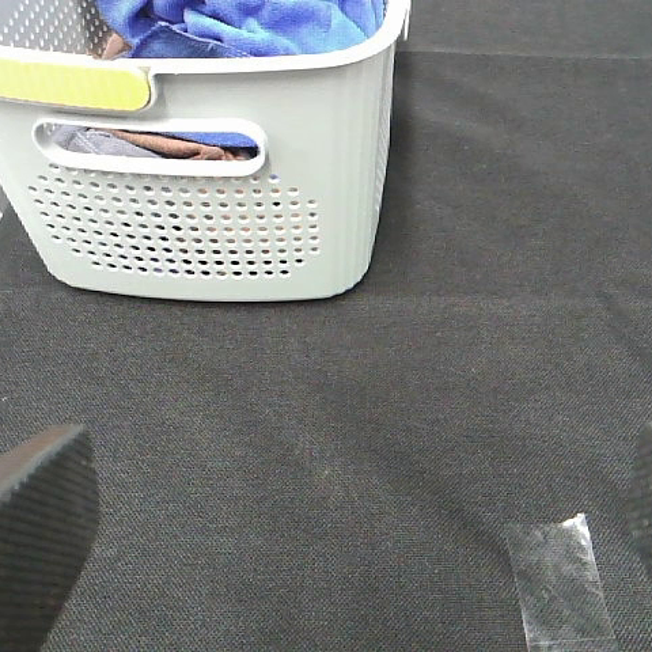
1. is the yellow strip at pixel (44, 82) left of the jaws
yes
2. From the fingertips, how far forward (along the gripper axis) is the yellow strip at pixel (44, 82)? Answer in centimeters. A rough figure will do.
~24 cm
